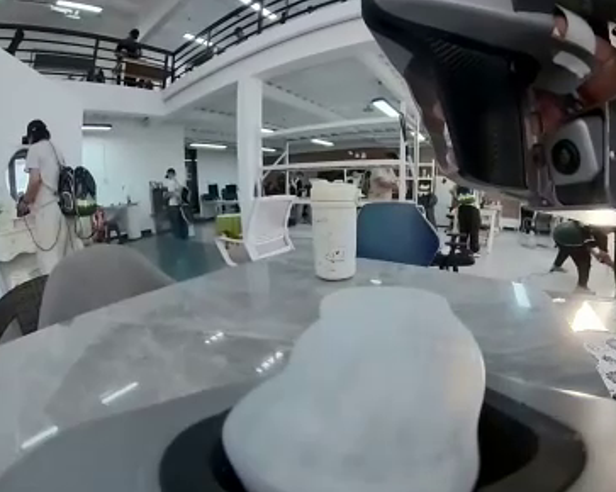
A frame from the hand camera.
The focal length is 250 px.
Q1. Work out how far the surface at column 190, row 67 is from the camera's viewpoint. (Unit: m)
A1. 4.34

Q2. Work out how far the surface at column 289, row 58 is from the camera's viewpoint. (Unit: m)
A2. 2.68

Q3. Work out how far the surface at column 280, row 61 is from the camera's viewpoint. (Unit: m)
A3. 2.75

